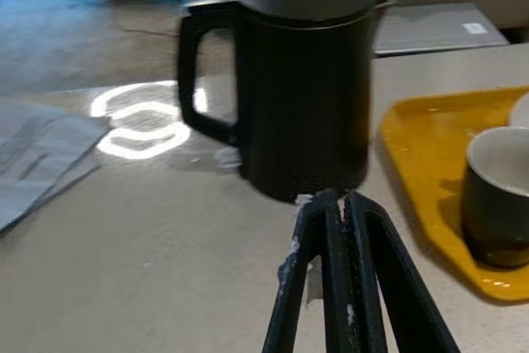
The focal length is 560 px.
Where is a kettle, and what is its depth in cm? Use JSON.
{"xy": [296, 81], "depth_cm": 48.9}
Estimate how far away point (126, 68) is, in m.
2.33
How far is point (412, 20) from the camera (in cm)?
202.7
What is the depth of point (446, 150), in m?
0.61
